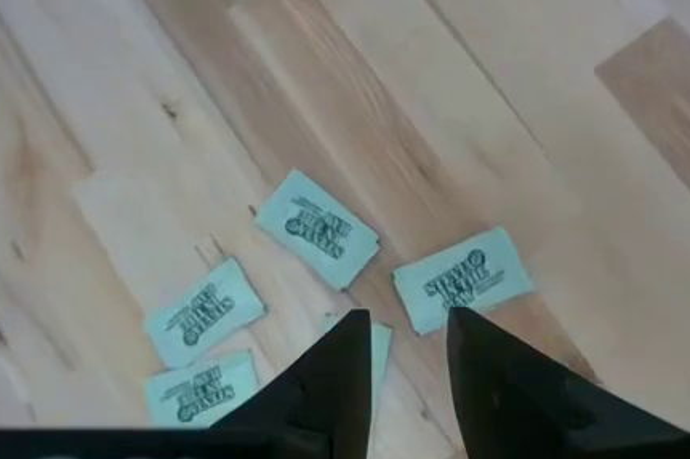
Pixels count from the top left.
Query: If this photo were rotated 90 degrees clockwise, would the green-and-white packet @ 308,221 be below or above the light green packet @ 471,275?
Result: Above.
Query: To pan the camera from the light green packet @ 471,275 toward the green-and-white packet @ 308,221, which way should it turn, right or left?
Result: Left.
